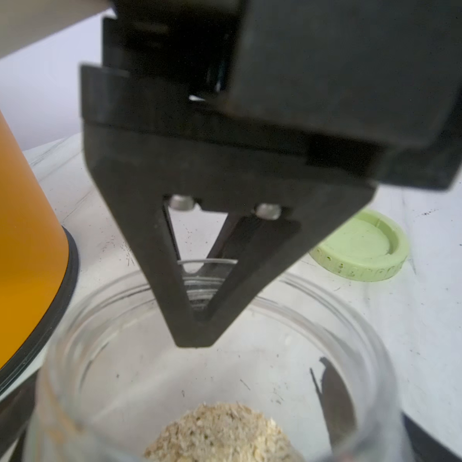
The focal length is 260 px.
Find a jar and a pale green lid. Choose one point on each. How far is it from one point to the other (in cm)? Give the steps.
Jar: at (298, 361), depth ≈ 16.7 cm
Pale green lid: at (364, 252), depth ≈ 22.1 cm
Difference across the image ≈ 9.8 cm
Depth difference = 22.1 − 16.7 = 5.4 cm
Straight-line distance = √(difference across the image² + depth difference²) = √(9.8² + 5.4²) = 11.2 cm
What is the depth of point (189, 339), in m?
0.09
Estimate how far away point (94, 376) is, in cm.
16.8
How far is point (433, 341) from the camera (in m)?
0.17
